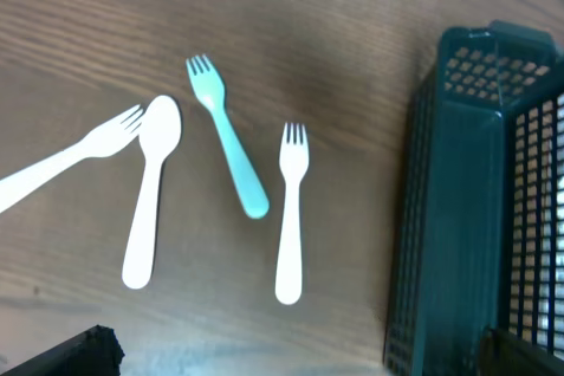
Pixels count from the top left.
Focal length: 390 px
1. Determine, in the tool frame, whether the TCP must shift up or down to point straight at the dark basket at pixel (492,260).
Go down.
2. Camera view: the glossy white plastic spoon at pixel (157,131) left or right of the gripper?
My answer: left.
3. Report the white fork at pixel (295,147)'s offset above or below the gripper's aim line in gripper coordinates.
Go 0.027 m down.
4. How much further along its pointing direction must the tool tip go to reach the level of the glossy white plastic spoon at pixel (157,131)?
0.256 m forward.
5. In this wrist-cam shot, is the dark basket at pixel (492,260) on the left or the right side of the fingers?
Right for the dark basket at pixel (492,260).
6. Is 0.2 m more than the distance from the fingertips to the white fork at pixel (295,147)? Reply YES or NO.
NO
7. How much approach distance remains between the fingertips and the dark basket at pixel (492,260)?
0.229 m from the fingertips.
